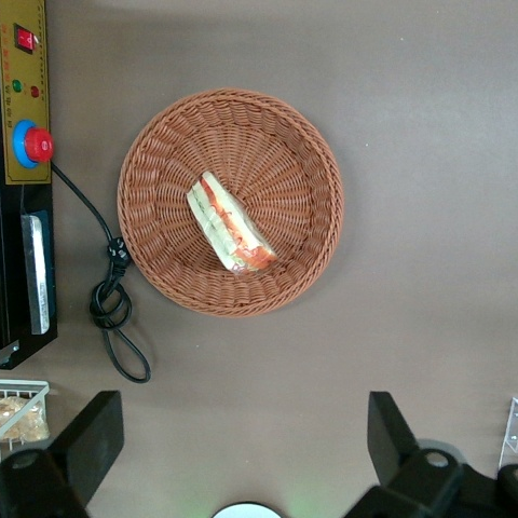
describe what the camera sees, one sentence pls A wrapped sandwich sits in a round woven basket, with a black and gold device with a red button and a coiled black cable to the left and two black gripper fingers at the bottom.
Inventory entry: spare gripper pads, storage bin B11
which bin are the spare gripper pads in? The spare gripper pads are in bin B11.
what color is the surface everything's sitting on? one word Grey
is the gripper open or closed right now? The gripper is open, with a wide gap between its two black fingers.
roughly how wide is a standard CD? About 12 cm across
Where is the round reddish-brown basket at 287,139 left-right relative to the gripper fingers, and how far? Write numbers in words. right one inch
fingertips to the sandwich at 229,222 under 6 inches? no
